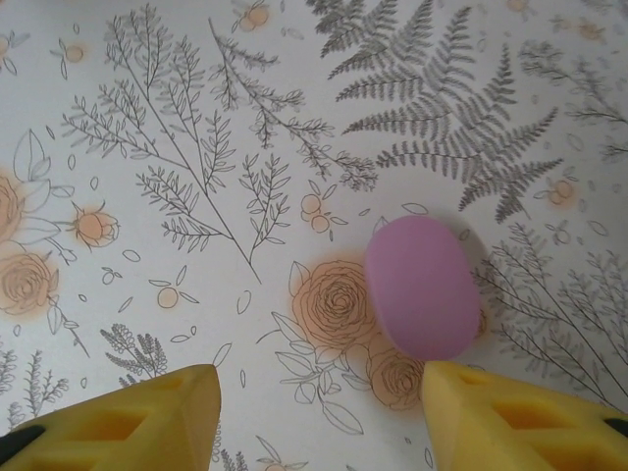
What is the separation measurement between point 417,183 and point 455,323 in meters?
0.070

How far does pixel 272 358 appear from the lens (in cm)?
16.8

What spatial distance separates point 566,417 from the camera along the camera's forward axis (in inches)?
2.53

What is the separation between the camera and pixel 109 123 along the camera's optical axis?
18.5 centimetres

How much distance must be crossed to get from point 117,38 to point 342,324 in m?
0.182

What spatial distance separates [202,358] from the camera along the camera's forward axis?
16.7cm

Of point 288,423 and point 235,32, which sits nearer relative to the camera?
point 288,423

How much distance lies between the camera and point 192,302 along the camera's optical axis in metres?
0.171

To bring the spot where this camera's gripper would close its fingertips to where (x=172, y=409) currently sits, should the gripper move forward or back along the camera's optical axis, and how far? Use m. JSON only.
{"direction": "back", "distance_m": 0.025}

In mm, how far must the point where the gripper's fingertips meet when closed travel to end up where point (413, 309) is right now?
69

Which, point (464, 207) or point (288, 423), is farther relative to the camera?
point (464, 207)

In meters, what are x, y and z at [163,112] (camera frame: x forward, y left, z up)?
(0.187, 0.075, 0.060)

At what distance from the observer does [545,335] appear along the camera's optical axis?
0.175 meters

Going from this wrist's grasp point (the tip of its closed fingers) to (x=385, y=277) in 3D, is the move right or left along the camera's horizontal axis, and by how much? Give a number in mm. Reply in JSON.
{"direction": "right", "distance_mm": 26}

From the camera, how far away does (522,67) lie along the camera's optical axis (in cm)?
20.1

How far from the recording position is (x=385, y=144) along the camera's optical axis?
0.189m

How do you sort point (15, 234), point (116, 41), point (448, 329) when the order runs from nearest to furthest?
point (448, 329), point (15, 234), point (116, 41)

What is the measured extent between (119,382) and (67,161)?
10.5cm

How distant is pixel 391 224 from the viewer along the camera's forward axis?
160 mm

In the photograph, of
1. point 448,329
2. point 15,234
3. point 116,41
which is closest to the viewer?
point 448,329

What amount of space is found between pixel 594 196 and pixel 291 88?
16.1cm

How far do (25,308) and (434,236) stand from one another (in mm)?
180

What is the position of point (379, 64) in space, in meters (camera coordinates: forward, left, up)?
(0.198, -0.032, 0.089)

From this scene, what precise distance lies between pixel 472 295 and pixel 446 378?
82 mm

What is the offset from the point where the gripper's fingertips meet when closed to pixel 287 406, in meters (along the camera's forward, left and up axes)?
(0.071, 0.014, -0.038)

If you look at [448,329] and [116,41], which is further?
[116,41]

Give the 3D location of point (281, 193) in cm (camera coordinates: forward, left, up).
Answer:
(18.2, 1.7, 2.0)
